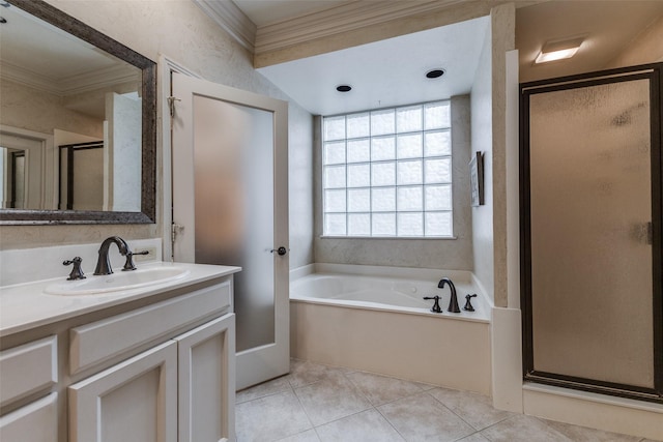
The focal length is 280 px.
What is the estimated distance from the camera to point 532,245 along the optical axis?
5.44 ft

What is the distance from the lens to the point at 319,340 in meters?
2.24

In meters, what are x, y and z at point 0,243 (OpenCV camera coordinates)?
(-1.18, 0.08, 1.01)

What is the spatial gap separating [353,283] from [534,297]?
175 centimetres

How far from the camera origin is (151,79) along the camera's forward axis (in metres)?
1.56

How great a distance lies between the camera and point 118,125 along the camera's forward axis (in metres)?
1.41

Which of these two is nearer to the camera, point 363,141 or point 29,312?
point 29,312

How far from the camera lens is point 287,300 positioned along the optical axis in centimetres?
214

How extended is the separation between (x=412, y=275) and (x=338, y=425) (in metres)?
1.80

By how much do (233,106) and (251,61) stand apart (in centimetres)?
77

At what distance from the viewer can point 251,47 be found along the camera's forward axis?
2352 mm

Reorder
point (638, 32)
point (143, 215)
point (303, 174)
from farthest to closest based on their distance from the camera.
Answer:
1. point (303, 174)
2. point (638, 32)
3. point (143, 215)

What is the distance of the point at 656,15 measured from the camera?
1.75m

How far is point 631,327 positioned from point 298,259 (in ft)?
8.43

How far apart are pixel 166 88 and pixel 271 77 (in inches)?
45.0

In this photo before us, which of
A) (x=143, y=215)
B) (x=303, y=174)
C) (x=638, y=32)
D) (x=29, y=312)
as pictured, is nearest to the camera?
(x=29, y=312)

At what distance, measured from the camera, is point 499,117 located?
1712 millimetres

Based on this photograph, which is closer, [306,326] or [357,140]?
[306,326]

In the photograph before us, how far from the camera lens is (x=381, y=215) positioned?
10.9ft

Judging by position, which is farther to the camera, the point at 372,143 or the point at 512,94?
the point at 372,143

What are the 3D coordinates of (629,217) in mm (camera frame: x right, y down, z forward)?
(1601, -17, 1520)

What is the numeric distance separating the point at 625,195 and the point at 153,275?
8.05 feet

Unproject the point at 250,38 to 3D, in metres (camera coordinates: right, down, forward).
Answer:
(-0.66, -1.49, 2.30)
